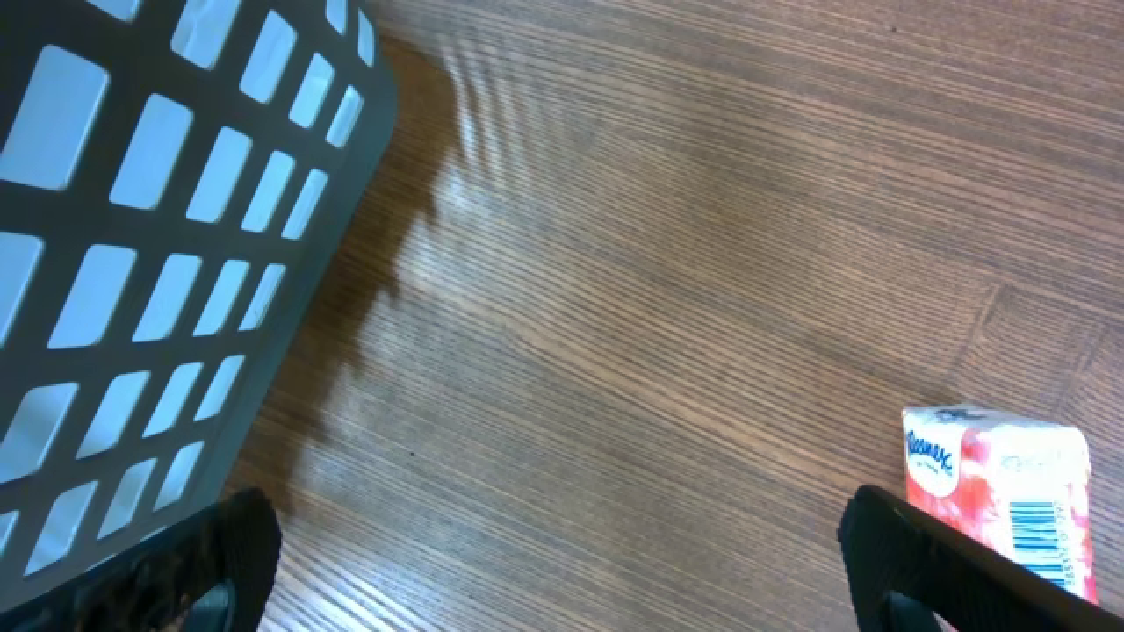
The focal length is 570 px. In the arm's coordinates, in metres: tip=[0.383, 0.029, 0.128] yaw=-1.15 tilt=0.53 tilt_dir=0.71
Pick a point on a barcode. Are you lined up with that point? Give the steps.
Barcode: at (1040, 552)
Going straight down, the gripper lands at: (618, 418)
Offset right in the picture ≈ 0.123 m
Offset up in the picture ≈ -0.029 m
Picture right, in the arm's axes = (cos(yaw), sin(yaw)) = (cos(-1.15), sin(-1.15)) = (0.408, -0.913)
Picture up, in the arm's axes = (-sin(yaw), cos(yaw)) = (0.913, 0.408)
Move = offset right · picture right + offset up · picture up = 0.123 · (0.408, -0.913) + (-0.029) · (0.913, 0.408) = (0.024, -0.124) m
Goal = tip + move = (0.383, 0.029) + (0.024, -0.124) = (0.407, -0.095) m
Distance to move = √(0.024² + (-0.124)²) = 0.126 m
Lined up (within 0.02 m)? 0.126 ≥ 0.02, so no
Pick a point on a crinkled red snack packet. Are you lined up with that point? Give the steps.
Crinkled red snack packet: at (996, 464)
Going straight down, the gripper lands at: (618, 418)
Offset right in the picture ≈ 0.113 m
Offset up in the picture ≈ -0.005 m
Picture right, in the arm's axes = (cos(yaw), sin(yaw)) = (cos(-1.15), sin(-1.15)) = (0.408, -0.913)
Picture up, in the arm's axes = (-sin(yaw), cos(yaw)) = (0.913, 0.408)
Move = offset right · picture right + offset up · picture up = 0.113 · (0.408, -0.913) + (-0.005) · (0.913, 0.408) = (0.042, -0.105) m
Goal = tip + move = (0.383, 0.029) + (0.042, -0.105) = (0.425, -0.076) m
Distance to move = √(0.042² + (-0.105)²) = 0.113 m
Lined up (within 0.02 m)? 0.113 ≥ 0.02, so no
